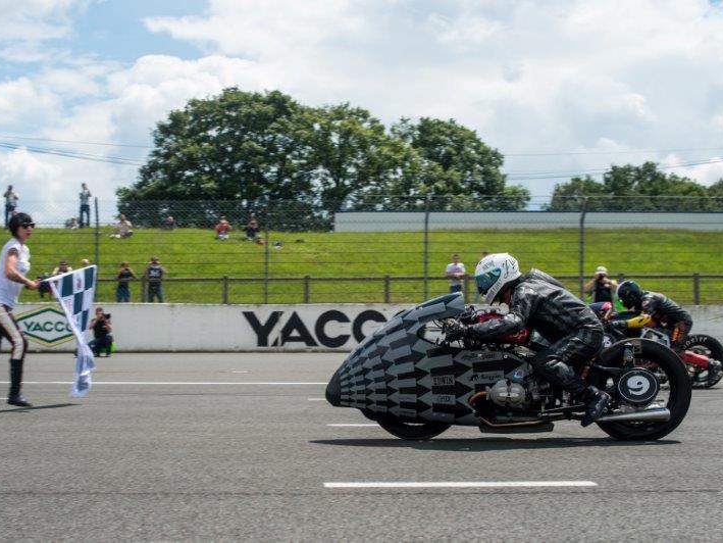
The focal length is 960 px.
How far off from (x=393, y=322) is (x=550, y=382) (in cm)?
124

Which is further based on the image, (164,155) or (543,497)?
(164,155)

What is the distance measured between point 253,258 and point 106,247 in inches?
116

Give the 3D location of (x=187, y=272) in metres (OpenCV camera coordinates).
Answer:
(-3.59, 0.01, 19.79)

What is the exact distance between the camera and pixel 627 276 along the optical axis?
1997 centimetres

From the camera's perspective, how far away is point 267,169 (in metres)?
70.0

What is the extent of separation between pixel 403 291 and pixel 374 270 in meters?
0.75

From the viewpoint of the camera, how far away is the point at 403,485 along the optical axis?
563 centimetres

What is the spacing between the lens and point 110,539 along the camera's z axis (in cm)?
444

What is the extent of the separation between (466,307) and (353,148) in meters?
62.9

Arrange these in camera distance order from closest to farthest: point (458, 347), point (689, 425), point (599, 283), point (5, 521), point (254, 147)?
point (5, 521) < point (458, 347) < point (689, 425) < point (599, 283) < point (254, 147)

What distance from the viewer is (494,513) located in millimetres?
4946

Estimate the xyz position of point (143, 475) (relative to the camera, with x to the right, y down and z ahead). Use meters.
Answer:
(-1.34, 1.25, 5.91)

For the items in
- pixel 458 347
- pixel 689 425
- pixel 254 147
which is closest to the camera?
pixel 458 347

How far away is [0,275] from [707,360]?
330 inches

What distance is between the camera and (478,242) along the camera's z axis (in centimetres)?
1995

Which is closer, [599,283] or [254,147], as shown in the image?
[599,283]

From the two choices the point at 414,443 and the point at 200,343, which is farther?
the point at 200,343

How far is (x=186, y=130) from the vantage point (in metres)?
71.9

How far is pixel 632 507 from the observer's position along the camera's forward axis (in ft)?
16.7

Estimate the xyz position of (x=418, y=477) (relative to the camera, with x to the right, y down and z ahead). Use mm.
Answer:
(348, 1253, 5876)

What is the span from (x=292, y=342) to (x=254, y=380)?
246 inches

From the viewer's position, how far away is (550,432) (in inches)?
304
